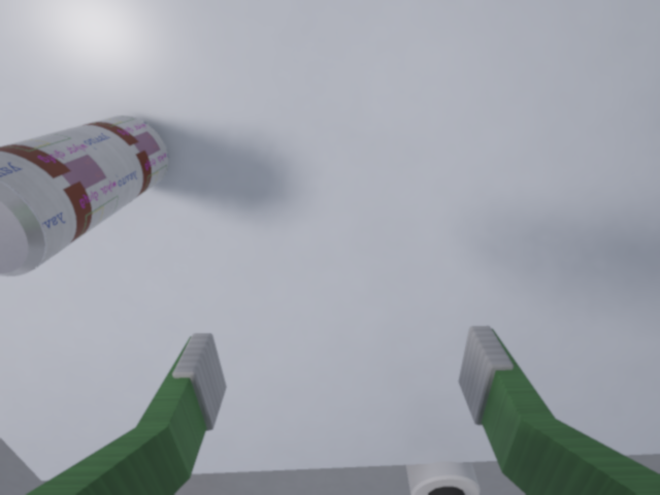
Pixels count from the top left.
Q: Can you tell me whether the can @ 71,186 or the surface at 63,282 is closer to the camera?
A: The can @ 71,186
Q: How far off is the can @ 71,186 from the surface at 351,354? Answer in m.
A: 0.281 m
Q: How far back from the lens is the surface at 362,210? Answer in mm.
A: 280 mm
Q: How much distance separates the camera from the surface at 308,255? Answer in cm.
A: 30.1 cm
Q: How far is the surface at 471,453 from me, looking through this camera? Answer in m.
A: 0.439 m
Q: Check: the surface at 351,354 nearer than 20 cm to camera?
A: No
